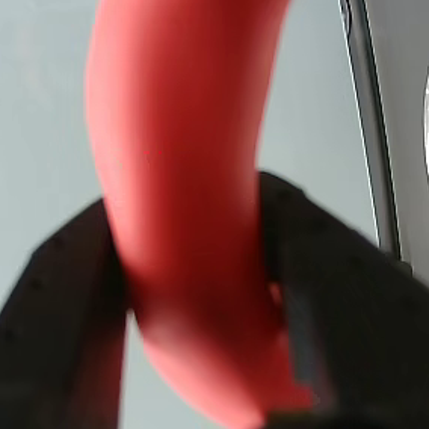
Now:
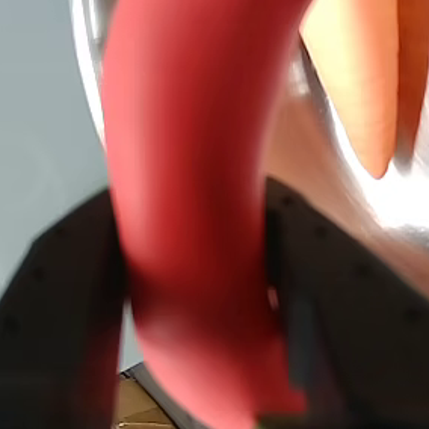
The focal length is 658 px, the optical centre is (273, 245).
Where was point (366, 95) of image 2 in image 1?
out of view
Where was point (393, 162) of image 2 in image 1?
out of view
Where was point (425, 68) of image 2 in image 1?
out of view
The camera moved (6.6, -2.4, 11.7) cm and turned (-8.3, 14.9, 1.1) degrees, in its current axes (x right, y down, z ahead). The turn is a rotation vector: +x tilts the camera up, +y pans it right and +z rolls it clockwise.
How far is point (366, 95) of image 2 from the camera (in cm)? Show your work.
In image 1: out of view, so can't triangulate
Depth by eye ≈ 22.9 cm
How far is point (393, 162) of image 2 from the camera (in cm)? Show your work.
In image 1: out of view, so can't triangulate
Depth by eye ≈ 25.9 cm
